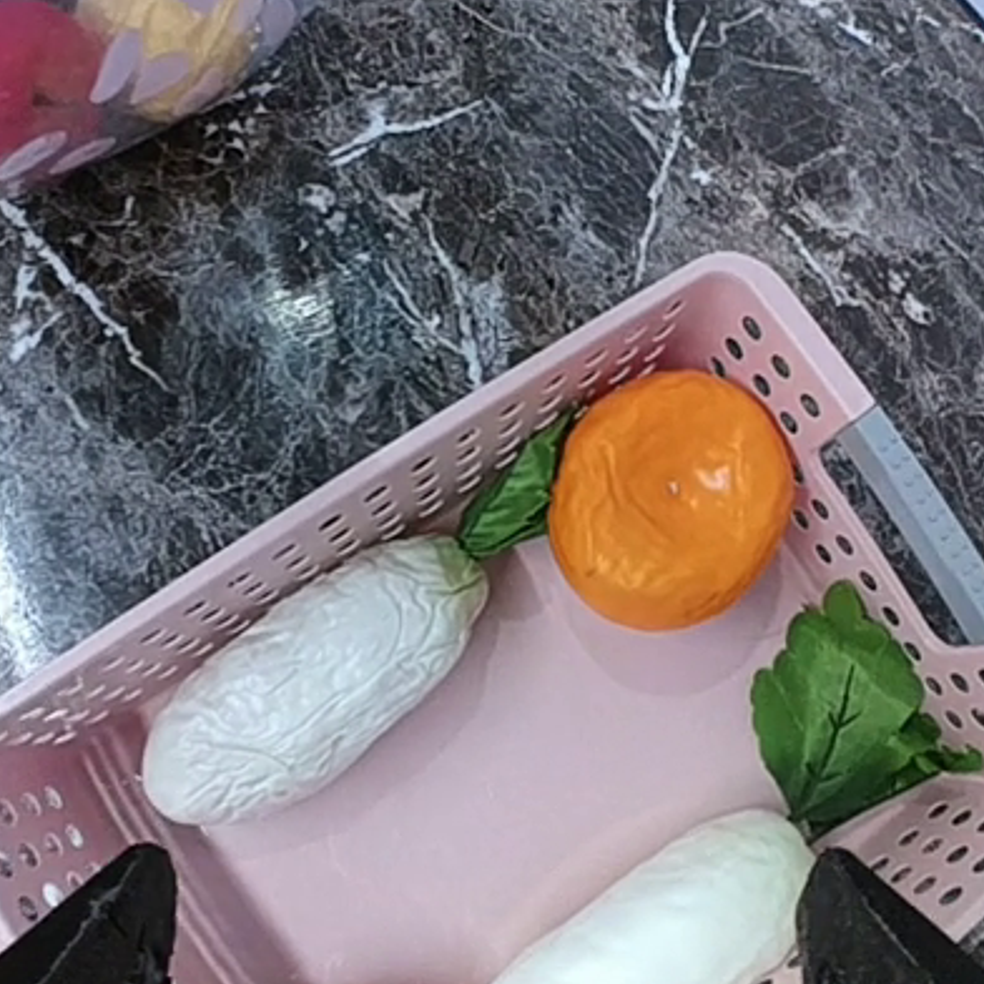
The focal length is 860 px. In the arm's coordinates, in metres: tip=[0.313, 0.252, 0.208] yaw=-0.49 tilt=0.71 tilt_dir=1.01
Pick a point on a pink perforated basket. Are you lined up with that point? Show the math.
Pink perforated basket: pixel (337, 518)
Spot straight below the gripper: (455, 768)
Error right in the image ≈ -0.033 m
Error up in the image ≈ 0.073 m
Image right, in the arm's axes = (cos(yaw), sin(yaw)) = (cos(-0.49), sin(-0.49)) = (0.882, -0.471)
Image up, in the arm's axes = (-sin(yaw), cos(yaw)) = (0.471, 0.882)
Move = error right * image right + error up * image up = -0.033 * (0.882, -0.471) + 0.073 * (0.471, 0.882) = (0.005, 0.080) m
Goal = tip + move = (0.313, 0.252) + (0.005, 0.080) = (0.318, 0.332) m
Length of the move = sqrt(0.005^2 + 0.080^2) = 0.080 m
Lined up (within 0.02 m)? 0.080 >= 0.02, so no
